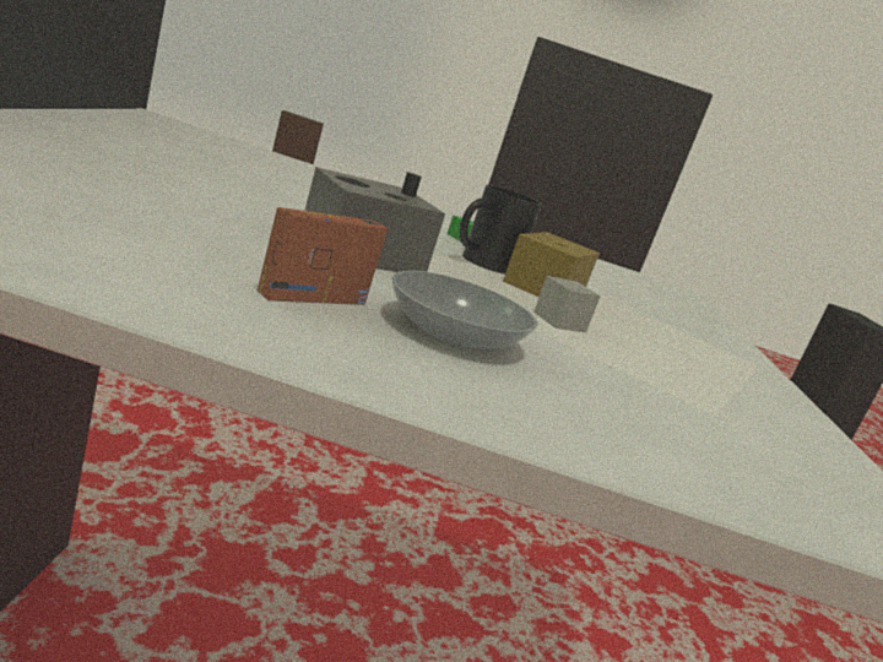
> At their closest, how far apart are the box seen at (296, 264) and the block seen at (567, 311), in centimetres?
21 cm
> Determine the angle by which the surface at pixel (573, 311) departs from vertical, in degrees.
0°
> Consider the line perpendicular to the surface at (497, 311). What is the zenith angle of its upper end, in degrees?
51°
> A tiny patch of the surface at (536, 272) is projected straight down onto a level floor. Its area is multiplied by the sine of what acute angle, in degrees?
0°
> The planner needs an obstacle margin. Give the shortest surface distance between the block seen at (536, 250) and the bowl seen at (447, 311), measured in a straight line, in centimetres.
17 cm
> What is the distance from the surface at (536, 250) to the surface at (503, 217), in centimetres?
7 cm
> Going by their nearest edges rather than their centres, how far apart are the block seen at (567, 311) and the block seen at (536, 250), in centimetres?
4 cm
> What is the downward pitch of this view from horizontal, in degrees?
18°
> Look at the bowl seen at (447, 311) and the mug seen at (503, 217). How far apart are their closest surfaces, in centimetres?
19 cm
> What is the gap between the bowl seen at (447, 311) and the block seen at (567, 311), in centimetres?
9 cm
